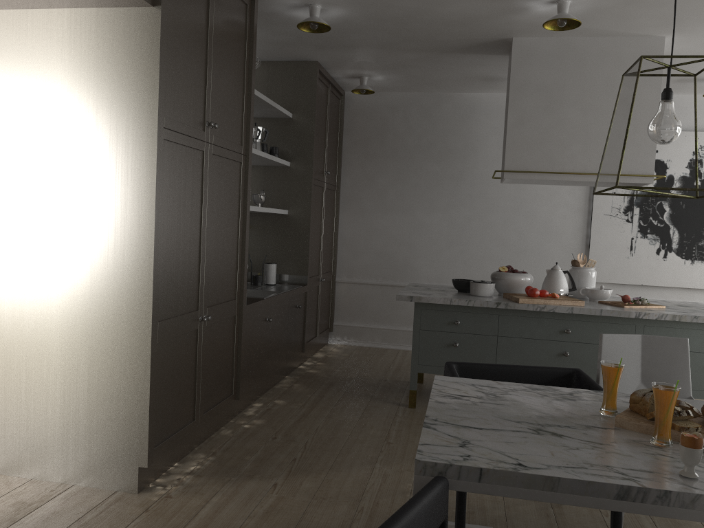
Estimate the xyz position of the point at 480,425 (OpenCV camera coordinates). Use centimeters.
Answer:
(37, 46, 174)

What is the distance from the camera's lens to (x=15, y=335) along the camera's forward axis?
2543 millimetres

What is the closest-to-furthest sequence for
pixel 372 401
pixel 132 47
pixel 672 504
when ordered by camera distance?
pixel 672 504 → pixel 132 47 → pixel 372 401

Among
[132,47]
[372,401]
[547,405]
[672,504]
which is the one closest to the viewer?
[672,504]

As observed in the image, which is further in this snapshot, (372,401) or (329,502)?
(372,401)

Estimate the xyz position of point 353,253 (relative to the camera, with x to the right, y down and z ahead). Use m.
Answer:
(0.01, -0.10, 5.76)

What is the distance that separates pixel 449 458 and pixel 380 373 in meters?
3.26

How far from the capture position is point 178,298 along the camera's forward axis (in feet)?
8.86

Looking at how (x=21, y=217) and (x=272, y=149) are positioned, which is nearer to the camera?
(x=21, y=217)

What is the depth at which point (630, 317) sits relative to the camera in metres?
3.57

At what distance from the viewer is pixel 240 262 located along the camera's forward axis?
3.40 meters

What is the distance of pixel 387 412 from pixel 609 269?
2692 mm

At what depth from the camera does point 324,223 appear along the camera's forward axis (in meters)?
5.34

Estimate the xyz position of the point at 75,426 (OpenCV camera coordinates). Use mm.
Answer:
(-1137, 670, 2512)

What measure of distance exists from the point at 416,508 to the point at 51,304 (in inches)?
74.6

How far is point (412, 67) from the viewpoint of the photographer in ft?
15.5

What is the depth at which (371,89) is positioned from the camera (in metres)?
5.07

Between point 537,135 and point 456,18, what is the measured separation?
35.3 inches

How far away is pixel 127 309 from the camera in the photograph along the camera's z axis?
96.1 inches

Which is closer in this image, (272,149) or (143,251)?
(143,251)

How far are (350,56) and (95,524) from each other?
138 inches

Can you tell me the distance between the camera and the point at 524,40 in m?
3.86

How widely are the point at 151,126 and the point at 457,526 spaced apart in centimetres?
186
